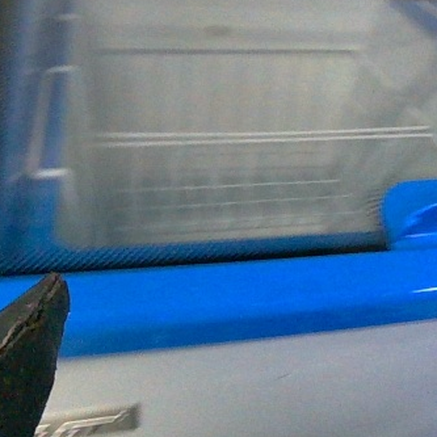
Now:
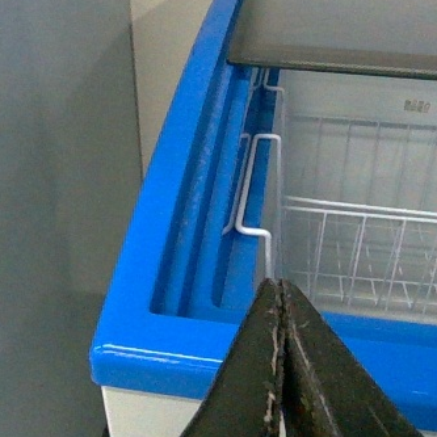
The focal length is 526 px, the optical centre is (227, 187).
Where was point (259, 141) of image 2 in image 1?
[54, 75]
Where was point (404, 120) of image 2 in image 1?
[209, 46]
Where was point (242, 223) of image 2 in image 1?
[39, 167]
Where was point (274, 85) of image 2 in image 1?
[66, 13]
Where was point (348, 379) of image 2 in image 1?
on the gripper
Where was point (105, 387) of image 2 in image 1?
out of view
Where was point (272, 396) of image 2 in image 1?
on the gripper
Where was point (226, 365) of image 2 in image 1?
on the gripper
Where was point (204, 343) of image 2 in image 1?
[0, 302]
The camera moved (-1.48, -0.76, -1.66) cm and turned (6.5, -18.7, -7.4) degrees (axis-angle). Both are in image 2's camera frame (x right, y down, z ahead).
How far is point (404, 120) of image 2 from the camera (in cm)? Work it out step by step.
Same point in image 1: (209, 46)
Lens distortion: small
With the camera's turn undone = (209, 46) rotated by (-6.5, 18.7, 7.4) degrees = (399, 114)
Shift in y = 114 - 120 = -6 px, too small to triangulate
Depth by eye ≈ 71.3 cm
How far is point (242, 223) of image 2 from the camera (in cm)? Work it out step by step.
Same point in image 1: (39, 167)
Lens distortion: small
With the camera's turn undone = (39, 167) rotated by (-6.5, 18.7, 7.4) degrees = (218, 215)
Shift in x = 218 - 242 = -24 px
Pixels from centre = 218 - 227 = -9 px
Depth = (focal length * move right - pixels from centre * move ahead) / shift = (526 * (-1.48) - (-9) * (-1.66)) / (-24) = (-778.48 - 14.94) / (-24) = -793.42 / (-24) = 33.1 cm
